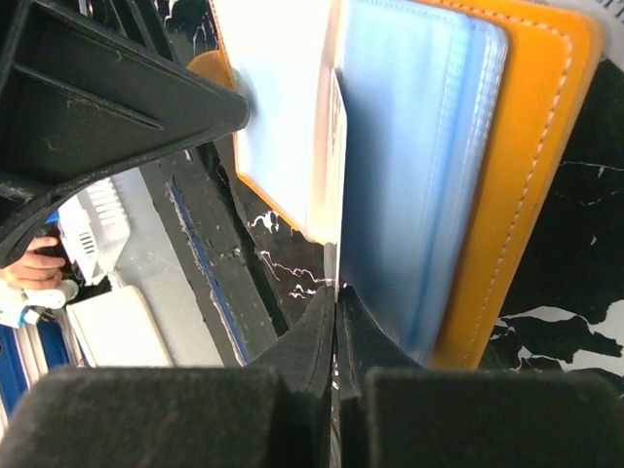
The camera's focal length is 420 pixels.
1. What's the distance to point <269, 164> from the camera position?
The camera sees point <269, 164> at a depth of 0.184 m.
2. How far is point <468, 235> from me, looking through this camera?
The distance from the camera to point <468, 235> is 0.098 m.
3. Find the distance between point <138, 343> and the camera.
The z-distance from the camera to point <138, 343> is 0.537 m.
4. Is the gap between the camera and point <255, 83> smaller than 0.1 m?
Nope.
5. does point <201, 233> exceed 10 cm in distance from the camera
Yep.
